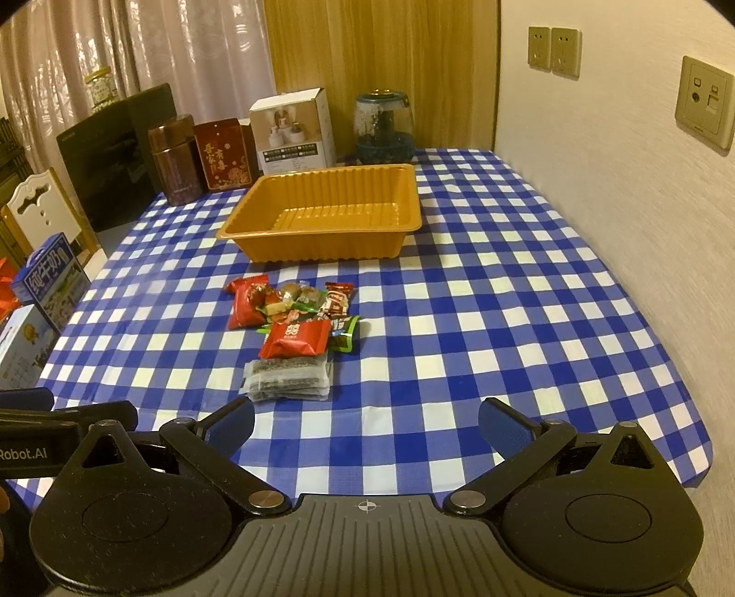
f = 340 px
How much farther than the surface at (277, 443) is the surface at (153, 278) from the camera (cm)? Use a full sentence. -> The front-to-back separation from the surface at (277, 443) back to the surface at (153, 278) is 19.6cm.
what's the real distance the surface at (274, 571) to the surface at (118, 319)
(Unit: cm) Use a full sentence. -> Measured point to point, the surface at (274, 571) and the surface at (118, 319) are 52.6cm apart.
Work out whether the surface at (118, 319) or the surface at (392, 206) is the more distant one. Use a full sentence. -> Of the pair the surface at (118, 319) and the surface at (392, 206), the one farther out is the surface at (392, 206).
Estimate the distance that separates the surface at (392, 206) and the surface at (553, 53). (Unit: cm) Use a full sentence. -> Measured point to point, the surface at (392, 206) and the surface at (553, 53) are 42.0cm apart.
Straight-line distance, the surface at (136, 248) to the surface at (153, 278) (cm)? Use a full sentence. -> Measured in 3D, the distance from the surface at (136, 248) to the surface at (153, 278) is 15.3cm.
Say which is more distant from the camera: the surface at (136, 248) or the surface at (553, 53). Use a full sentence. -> Comparing how far the surface at (136, 248) and the surface at (553, 53) are from the camera, the farther is the surface at (136, 248).
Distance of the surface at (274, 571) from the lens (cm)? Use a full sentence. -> The distance from the camera to the surface at (274, 571) is 3.9cm.
